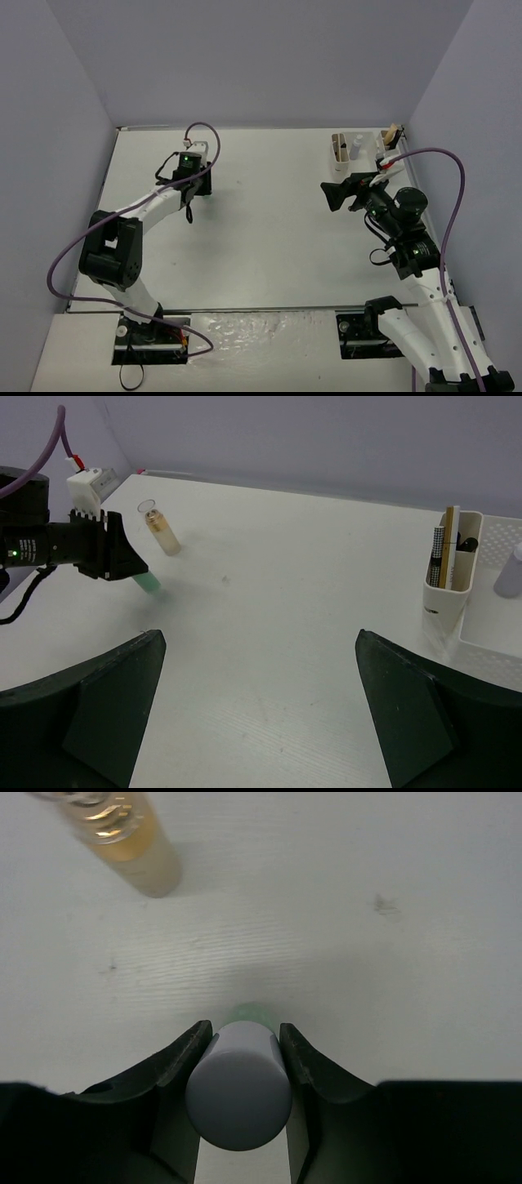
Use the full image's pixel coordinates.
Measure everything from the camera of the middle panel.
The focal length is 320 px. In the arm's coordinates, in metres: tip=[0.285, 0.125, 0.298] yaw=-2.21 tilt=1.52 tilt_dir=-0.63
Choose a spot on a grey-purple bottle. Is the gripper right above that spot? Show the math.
Grey-purple bottle: pixel (509, 570)
Where the gripper would land: (316, 762)
Error right in the picture ≈ 0.278 m
Error up in the picture ≈ 0.202 m
Picture right, in the arm's axes = (cos(yaw), sin(yaw)) = (cos(-2.21), sin(-2.21)) = (-0.597, -0.803)
Picture up, in the arm's axes = (-sin(yaw), cos(yaw)) = (0.803, -0.597)
Move = error right · picture right + error up · picture up = 0.278 · (-0.597, -0.803) + 0.202 · (0.803, -0.597) = (-0.004, -0.344) m
New position = tip + move = (0.285, 0.125) + (-0.004, -0.344) = (0.281, -0.219) m
Length of the move = √((-0.004)² + (-0.344)²) = 0.344 m
Lined up (within 0.02 m)? 0.344 ≥ 0.02, so no
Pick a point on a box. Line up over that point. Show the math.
Box: pixel (453, 579)
Where the gripper would land: (316, 762)
Error right in the picture ≈ 0.183 m
Error up in the picture ≈ 0.162 m
Picture right, in the arm's axes = (cos(yaw), sin(yaw)) = (cos(-2.21), sin(-2.21)) = (-0.597, -0.803)
Picture up, in the arm's axes = (-sin(yaw), cos(yaw)) = (0.803, -0.597)
Move = error right · picture right + error up · picture up = 0.183 · (-0.597, -0.803) + 0.162 · (0.803, -0.597) = (0.021, -0.244) m
New position = tip + move = (0.285, 0.125) + (0.021, -0.244) = (0.306, -0.119) m
Length of the move = √(0.021² + (-0.244)²) = 0.245 m
Lined up before the move (within 0.02 m)? 0.245 ≥ 0.02, so no
